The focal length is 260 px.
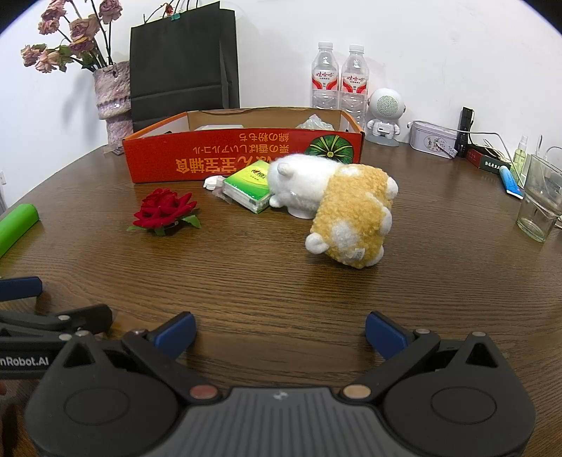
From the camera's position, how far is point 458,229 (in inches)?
9.71

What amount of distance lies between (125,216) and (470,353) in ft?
1.066

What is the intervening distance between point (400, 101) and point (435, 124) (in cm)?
14.6

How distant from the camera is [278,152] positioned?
29.6 centimetres

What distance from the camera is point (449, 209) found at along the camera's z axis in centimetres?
28.3

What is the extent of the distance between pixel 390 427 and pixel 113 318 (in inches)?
7.12

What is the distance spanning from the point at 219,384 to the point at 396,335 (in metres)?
0.093

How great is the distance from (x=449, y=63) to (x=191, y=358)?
743 mm

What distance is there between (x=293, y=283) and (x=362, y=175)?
102 millimetres

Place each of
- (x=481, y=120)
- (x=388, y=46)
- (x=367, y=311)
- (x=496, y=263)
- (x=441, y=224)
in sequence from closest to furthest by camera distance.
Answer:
(x=367, y=311), (x=496, y=263), (x=441, y=224), (x=388, y=46), (x=481, y=120)

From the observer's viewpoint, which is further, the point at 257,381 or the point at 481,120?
the point at 481,120

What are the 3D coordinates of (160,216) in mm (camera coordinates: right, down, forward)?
(-109, -34, 217)

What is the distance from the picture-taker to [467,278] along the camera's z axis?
185mm

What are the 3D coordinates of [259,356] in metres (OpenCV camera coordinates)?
(-0.012, 0.058, 0.140)

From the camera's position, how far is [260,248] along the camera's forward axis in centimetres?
21.7

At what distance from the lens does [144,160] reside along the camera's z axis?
0.315 m

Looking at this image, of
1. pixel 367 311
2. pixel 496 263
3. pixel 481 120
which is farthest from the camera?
pixel 481 120

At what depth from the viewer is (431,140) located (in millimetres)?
478

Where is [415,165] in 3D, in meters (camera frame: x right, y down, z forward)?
(0.244, -0.160, 0.411)

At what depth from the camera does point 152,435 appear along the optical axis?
1.50 inches

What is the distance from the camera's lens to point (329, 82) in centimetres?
46.4

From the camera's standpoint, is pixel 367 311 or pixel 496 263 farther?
pixel 496 263

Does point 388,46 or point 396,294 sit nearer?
point 396,294
